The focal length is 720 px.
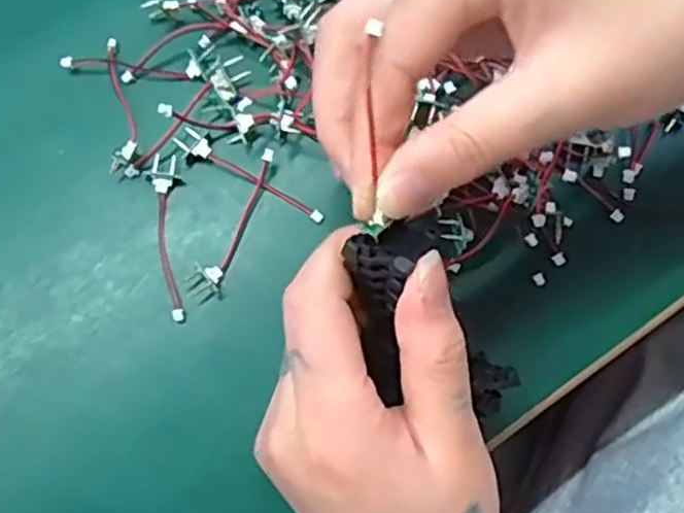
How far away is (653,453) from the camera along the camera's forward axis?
0.36 m

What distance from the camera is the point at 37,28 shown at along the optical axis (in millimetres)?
311

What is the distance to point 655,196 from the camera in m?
0.30

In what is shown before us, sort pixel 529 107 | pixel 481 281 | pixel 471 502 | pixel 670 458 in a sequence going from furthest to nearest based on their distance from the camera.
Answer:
pixel 670 458
pixel 481 281
pixel 471 502
pixel 529 107

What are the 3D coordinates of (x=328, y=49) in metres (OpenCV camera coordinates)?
(-0.004, -0.060, 0.209)

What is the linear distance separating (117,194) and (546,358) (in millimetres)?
186

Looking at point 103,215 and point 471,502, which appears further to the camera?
point 103,215

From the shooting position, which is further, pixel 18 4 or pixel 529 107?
pixel 18 4

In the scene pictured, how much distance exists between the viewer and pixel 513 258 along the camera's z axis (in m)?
0.29

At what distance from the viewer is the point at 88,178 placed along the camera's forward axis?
0.30m

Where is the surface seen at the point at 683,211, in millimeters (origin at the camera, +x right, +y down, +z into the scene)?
(140, -18, 298)

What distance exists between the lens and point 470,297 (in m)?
0.29

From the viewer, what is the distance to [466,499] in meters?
0.22

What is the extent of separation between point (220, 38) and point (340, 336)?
165 millimetres

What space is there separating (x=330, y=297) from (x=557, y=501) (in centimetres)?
25.2

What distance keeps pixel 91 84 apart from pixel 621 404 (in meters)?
0.32

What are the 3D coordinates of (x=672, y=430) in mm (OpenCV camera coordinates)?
(163, 86, 358)

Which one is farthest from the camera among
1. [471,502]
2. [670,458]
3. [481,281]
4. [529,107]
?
[670,458]

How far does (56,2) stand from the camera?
31.2cm

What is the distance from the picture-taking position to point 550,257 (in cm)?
29.2

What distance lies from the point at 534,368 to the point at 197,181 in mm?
156

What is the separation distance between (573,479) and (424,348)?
236mm
